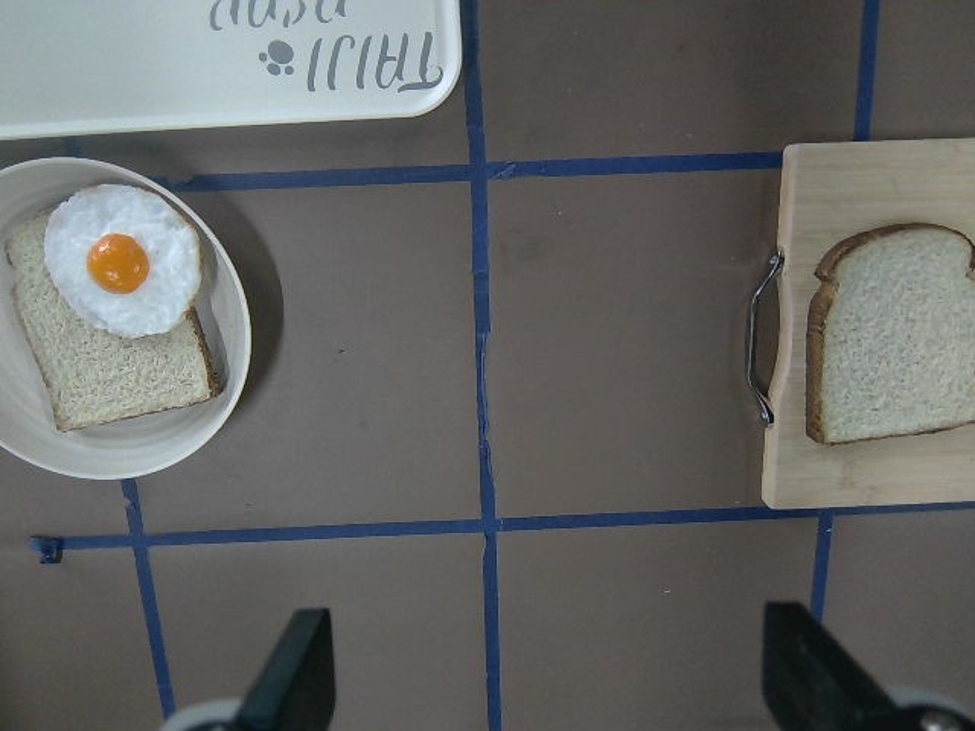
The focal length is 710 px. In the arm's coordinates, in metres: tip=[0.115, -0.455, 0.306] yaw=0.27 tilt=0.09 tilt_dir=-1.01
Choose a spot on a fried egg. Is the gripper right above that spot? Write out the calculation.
Fried egg: at (119, 252)
Where the gripper would land: (500, 368)
Gap right in the image ≈ -0.219 m
Gap up in the image ≈ 0.081 m
Image right, in the arm's axes = (cos(yaw), sin(yaw)) = (cos(0.27), sin(0.27)) = (0.964, 0.267)
Image up, in the arm's axes = (-sin(yaw), cos(yaw)) = (-0.267, 0.964)
Move = gap right × image right + gap up × image up = -0.219 × (0.964, 0.267) + 0.081 × (-0.267, 0.964) = (-0.233, 0.020) m
Goal = tip + move = (0.115, -0.455) + (-0.233, 0.020) = (-0.118, -0.435) m
Distance to move = √((-0.233)² + 0.020²) = 0.234 m
Lined up (within 0.02 m)? 0.234 ≥ 0.02, so no
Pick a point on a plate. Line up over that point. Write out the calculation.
Plate: at (140, 445)
Where the gripper would land: (500, 368)
Gap right in the image ≈ -0.232 m
Gap up in the image ≈ -0.041 m
Image right, in the arm's axes = (cos(yaw), sin(yaw)) = (cos(0.27), sin(0.27)) = (0.964, 0.267)
Image up, in the arm's axes = (-sin(yaw), cos(yaw)) = (-0.267, 0.964)
Move = gap right × image right + gap up × image up = -0.232 × (0.964, 0.267) + (-0.041) × (-0.267, 0.964) = (-0.213, -0.101) m
Goal = tip + move = (0.115, -0.455) + (-0.213, -0.101) = (-0.098, -0.556) m
Distance to move = √((-0.213)² + (-0.101)²) = 0.236 m
Lined up already (within 0.02 m)? 0.236 ≥ 0.02, so no
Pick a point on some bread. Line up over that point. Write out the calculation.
Bread: at (891, 308)
Where the gripper would land: (500, 368)
Gap right in the image ≈ 0.240 m
Gap up in the image ≈ 0.035 m
Image right, in the arm's axes = (cos(yaw), sin(yaw)) = (cos(0.27), sin(0.27)) = (0.964, 0.267)
Image up, in the arm's axes = (-sin(yaw), cos(yaw)) = (-0.267, 0.964)
Move = gap right × image right + gap up × image up = 0.240 × (0.964, 0.267) + 0.035 × (-0.267, 0.964) = (0.222, 0.098) m
Goal = tip + move = (0.115, -0.455) + (0.222, 0.098) = (0.337, -0.357) m
Distance to move = √(0.222² + 0.098²) = 0.243 m
Lined up already (within 0.02 m)? 0.243 ≥ 0.02, so no
